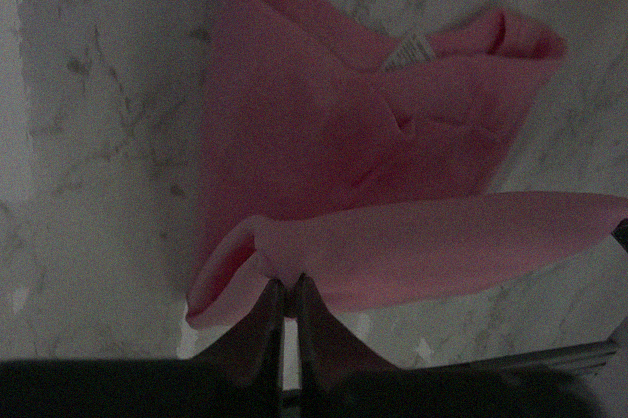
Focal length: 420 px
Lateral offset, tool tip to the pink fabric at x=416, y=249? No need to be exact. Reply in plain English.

For the pink fabric at x=416, y=249: 2 inches to the right.

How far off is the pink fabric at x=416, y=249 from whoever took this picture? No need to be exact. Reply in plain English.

Around 7 inches.

